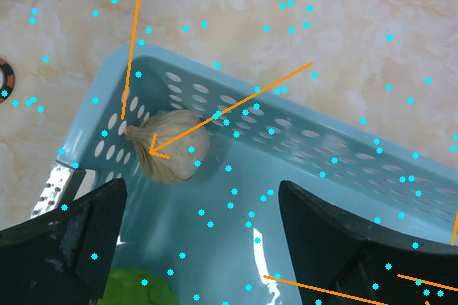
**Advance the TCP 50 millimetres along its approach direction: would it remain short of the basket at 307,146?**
Nope

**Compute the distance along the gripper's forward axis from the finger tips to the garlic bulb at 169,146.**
24 millimetres

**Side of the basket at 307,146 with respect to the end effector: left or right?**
Right

